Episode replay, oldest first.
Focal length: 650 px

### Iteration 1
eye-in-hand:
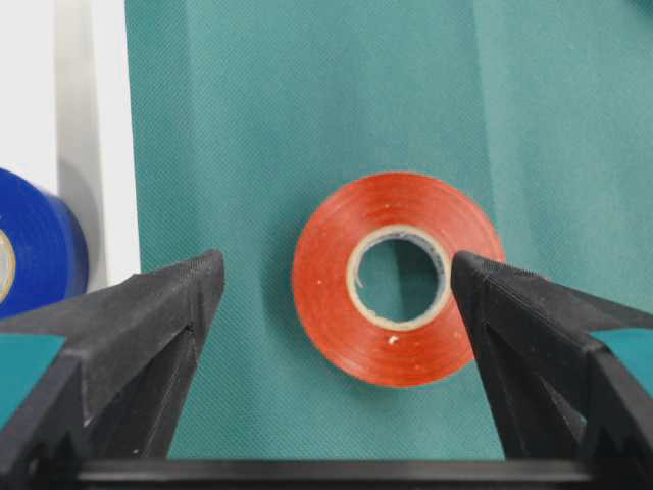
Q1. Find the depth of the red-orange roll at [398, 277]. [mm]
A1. 244

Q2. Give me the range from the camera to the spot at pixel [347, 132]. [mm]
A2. 251

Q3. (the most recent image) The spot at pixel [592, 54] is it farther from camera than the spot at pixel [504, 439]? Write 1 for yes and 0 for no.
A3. 1


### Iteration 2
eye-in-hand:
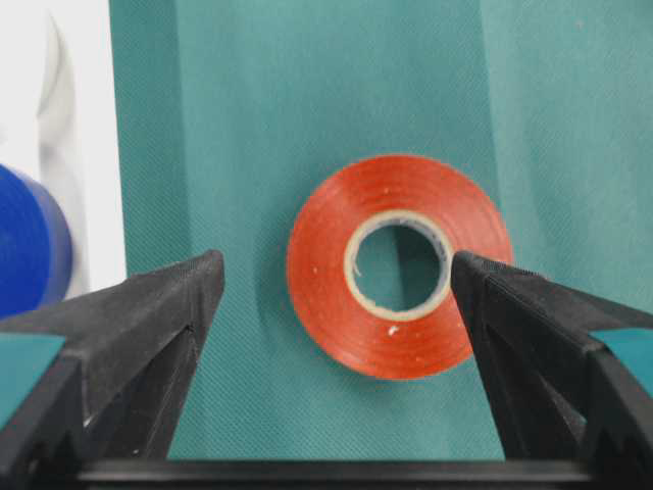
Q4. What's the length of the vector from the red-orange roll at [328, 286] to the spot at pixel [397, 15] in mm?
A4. 107

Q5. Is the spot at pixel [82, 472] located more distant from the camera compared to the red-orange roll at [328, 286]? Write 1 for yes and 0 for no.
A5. 0


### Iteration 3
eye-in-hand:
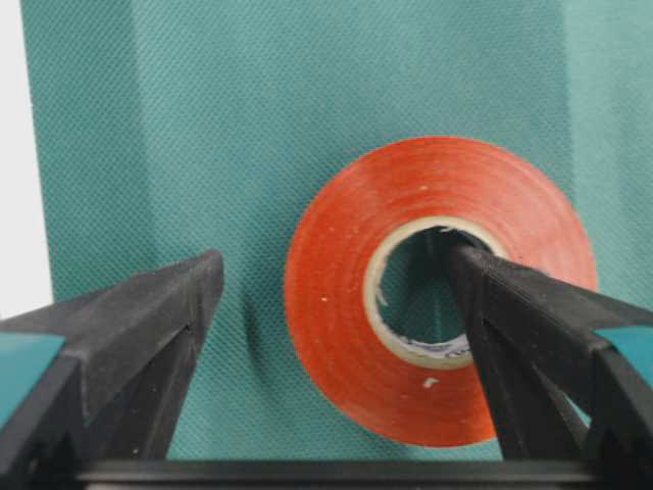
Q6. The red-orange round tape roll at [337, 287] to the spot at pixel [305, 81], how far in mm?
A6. 57

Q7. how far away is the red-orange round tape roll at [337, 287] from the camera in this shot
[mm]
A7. 155

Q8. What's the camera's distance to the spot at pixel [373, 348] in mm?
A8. 156

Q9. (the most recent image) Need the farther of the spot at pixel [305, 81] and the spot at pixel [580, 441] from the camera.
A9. spot at pixel [305, 81]

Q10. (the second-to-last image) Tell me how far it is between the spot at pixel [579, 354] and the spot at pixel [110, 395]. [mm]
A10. 72


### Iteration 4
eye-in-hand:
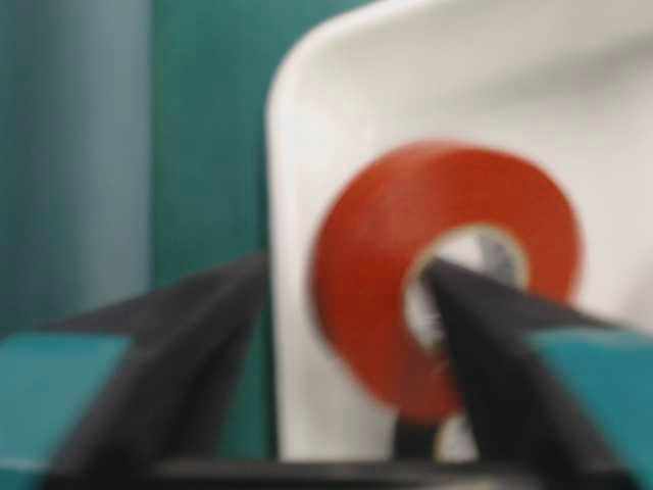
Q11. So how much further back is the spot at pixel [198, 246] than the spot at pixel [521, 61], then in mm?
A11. 58

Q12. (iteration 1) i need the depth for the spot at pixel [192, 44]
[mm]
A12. 257

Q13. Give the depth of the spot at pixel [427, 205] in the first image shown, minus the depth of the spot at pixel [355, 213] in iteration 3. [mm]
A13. 74

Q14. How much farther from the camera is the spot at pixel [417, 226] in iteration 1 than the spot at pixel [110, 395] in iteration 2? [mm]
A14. 126

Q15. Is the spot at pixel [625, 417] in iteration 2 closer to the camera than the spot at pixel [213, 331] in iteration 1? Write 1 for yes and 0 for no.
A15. 1

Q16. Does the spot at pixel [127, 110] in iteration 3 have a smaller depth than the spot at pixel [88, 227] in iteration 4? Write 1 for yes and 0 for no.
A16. 1

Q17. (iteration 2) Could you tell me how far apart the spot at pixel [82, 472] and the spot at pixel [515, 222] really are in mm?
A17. 181

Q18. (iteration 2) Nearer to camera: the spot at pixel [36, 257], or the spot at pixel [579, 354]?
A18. spot at pixel [579, 354]

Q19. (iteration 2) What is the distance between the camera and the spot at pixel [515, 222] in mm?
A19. 233

